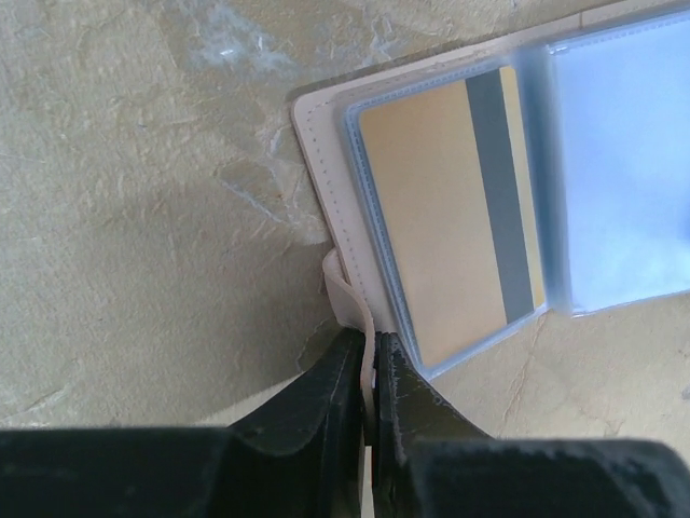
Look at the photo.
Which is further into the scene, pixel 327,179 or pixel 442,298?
pixel 442,298
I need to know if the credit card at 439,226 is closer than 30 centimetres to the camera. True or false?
true
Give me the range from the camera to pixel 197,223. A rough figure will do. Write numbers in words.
thirteen centimetres
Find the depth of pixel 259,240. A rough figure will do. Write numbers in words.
thirteen centimetres
